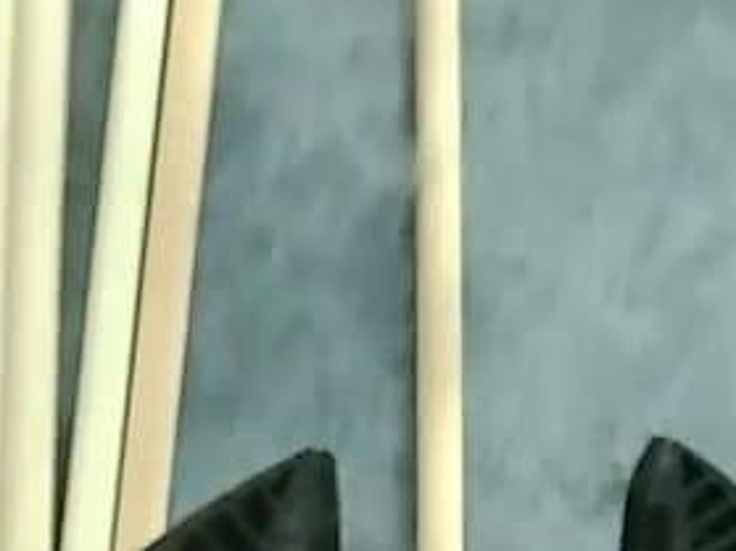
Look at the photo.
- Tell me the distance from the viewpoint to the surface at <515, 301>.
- 5.9 inches from the camera.
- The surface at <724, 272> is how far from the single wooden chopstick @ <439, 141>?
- I'd say 1.6 inches.
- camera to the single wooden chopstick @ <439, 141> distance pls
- Somewhere near 5.9 inches.
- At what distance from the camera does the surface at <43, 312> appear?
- I'd say 5.6 inches.
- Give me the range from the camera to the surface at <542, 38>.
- The camera is 6.1 inches from the surface at <542, 38>.
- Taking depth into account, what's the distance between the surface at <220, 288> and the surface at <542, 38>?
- About 2.1 inches.
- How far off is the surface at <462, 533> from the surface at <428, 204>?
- They're about 1.6 inches apart.
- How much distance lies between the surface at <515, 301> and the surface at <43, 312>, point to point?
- Close to 2.3 inches.
